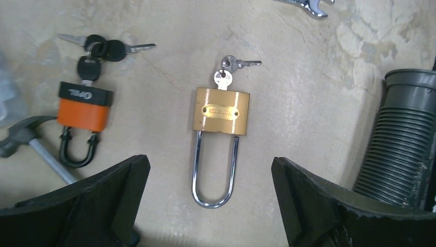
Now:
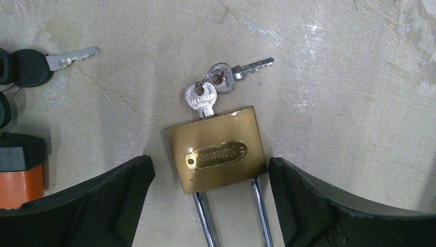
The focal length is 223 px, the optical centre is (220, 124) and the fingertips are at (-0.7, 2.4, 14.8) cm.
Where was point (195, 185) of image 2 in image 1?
[201, 126]
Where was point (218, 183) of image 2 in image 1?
[215, 129]
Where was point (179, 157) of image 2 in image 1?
[198, 105]
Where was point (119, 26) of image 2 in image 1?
[170, 34]
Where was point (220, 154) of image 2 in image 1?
[222, 113]
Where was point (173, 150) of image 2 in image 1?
[196, 100]
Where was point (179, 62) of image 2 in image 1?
[201, 58]
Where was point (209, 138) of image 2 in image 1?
[219, 100]
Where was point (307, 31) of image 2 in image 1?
[276, 50]
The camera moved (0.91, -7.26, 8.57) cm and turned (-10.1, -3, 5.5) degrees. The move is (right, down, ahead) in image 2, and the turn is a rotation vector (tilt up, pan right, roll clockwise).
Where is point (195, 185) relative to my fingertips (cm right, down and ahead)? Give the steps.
Match in image 1: (201, 126)
Lens distortion: small
Without the rotation = (201, 126) rotated by (10.1, 3, -5.5) degrees = (211, 88)
Shift in y = 88 - 185 = -97 px
Pixels from centre = 88 - 124 = -36 px
Depth = (focal length × move down - pixels from centre × move ahead) / shift = (223 × (-7.26) - (-36) × 8.57) / (-97) = (-1618.98 - (-308.52)) / (-97) = -1310.46 / (-97) = 13.5 cm
Right of the camera = (x - centre x) × depth / focal length = (195 - 220) × 13.5 / 223 = -1.5 cm
Down from the camera = (y - centre y) × depth / focal length = (185 - 124) × 13.5 / 223 = 3.7 cm
Offset = (right, down, depth) - fingertips = (-1.5, 3.7, 13.5) - (-0.7, 2.4, 14.8) = (-0.8, 1.3, -1.3) cm
Would closing now pinch that exact spot? yes
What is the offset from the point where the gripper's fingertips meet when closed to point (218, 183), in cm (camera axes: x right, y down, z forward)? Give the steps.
Match in image 1: (215, 129)
Lens distortion: small
Without the rotation = (215, 129) rotated by (10.1, 3, -5.5) degrees = (225, 89)
Shift in y = 89 - 183 = -94 px
Pixels from centre = 89 - 124 = -35 px
Depth = (focal length × move down - pixels from centre × move ahead) / shift = (223 × (-7.26) - (-35) × 8.57) / (-94) = (-1618.98 - (-299.95)) / (-94) = -1319.03 / (-94) = 14.0 cm
Right of the camera = (x - centre x) × depth / focal length = (218 - 220) × 14.0 / 223 = -0.1 cm
Down from the camera = (y - centre y) × depth / focal length = (183 - 124) × 14.0 / 223 = 3.7 cm
Offset = (right, down, depth) - fingertips = (-0.1, 3.7, 14.0) - (-0.7, 2.4, 14.8) = (0.6, 1.3, -0.8) cm
Would closing now pinch that exact spot? yes
